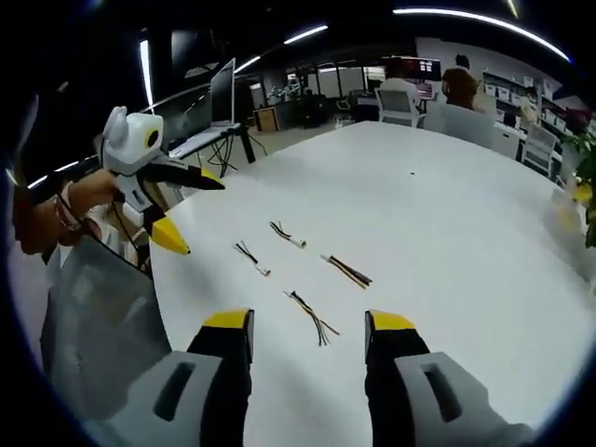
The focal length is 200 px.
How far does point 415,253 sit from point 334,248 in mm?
122

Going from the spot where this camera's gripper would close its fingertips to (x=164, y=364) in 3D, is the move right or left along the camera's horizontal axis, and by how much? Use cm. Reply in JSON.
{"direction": "left", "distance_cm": 6.5}

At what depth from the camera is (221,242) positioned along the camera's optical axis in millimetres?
342

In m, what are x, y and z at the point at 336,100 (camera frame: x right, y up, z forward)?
(0.845, 3.304, 4.367)

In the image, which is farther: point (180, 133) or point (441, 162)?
point (180, 133)

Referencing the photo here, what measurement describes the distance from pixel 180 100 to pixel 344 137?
5.371 metres

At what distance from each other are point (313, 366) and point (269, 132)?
500.7cm

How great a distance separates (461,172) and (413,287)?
16.96 inches

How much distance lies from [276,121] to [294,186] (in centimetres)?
445.2

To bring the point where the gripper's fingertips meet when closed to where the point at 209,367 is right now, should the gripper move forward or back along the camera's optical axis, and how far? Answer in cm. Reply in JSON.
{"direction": "back", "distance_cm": 7.6}

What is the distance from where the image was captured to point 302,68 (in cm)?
414.2

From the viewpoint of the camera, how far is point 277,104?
407.2 centimetres

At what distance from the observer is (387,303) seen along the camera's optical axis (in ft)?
0.662

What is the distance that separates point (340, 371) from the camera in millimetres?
152

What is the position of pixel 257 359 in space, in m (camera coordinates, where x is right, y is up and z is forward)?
(-0.051, -0.147, 0.172)

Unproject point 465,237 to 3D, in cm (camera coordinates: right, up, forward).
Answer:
(26.6, -2.1, 24.4)

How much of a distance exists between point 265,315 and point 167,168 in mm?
243

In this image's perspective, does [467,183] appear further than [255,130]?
No

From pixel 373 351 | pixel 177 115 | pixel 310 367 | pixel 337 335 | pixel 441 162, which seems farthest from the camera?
pixel 177 115

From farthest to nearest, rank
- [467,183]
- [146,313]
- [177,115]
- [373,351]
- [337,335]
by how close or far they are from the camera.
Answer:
[177,115], [467,183], [146,313], [337,335], [373,351]

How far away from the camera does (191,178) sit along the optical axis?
256 mm

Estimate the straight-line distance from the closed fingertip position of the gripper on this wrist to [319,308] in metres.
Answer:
0.097

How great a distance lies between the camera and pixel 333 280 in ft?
0.795

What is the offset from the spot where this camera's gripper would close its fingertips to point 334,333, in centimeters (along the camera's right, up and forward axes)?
(2.1, -6.2, 5.9)

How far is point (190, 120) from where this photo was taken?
3993mm

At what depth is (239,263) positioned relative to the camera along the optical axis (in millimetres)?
294

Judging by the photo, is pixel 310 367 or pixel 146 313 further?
pixel 146 313
